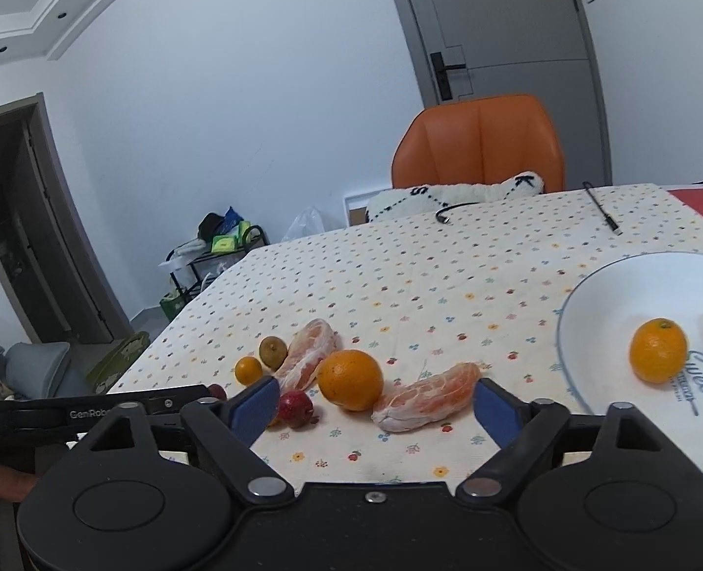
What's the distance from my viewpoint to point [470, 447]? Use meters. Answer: Somewhere near 0.181m.
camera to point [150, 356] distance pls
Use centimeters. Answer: It's roughly 39.8cm from the lens.
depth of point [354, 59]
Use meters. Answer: 1.506m.
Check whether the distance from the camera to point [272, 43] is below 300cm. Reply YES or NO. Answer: YES
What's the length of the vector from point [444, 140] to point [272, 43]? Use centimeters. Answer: Looks like 121.7cm.
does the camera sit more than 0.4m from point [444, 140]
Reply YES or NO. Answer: YES
